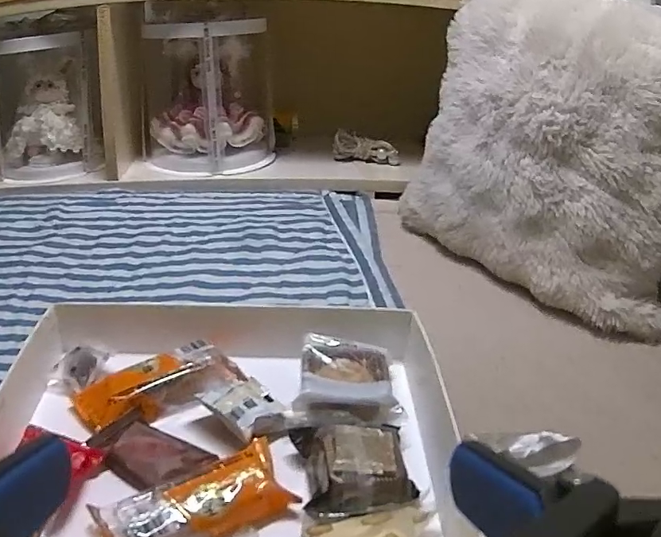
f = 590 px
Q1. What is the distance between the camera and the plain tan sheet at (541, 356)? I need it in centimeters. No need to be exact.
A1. 55 cm

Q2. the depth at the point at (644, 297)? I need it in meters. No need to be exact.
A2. 0.58 m

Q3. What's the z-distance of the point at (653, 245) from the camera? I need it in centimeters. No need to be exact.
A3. 56 cm

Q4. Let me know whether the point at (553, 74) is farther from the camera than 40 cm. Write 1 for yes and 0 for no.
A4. 1

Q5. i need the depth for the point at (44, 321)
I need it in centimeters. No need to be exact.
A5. 45 cm

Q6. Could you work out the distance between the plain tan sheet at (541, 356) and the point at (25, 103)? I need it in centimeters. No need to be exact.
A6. 75 cm

